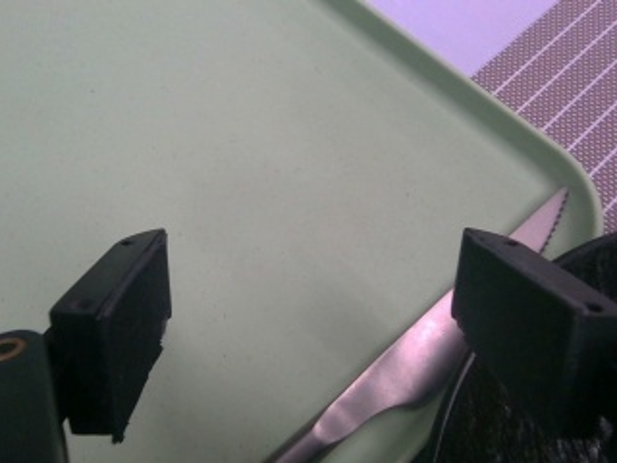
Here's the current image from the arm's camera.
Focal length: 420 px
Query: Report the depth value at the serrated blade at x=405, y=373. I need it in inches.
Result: Approximately 5.9 inches.
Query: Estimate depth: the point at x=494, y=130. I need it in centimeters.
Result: It's 17.7 centimeters away.
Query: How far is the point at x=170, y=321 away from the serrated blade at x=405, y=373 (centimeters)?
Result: approx 8.7 centimeters
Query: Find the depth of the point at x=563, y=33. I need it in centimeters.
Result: It's 20.1 centimeters away.
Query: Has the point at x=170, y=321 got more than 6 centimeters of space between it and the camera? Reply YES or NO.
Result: YES
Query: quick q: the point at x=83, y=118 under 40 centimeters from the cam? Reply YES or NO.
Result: YES
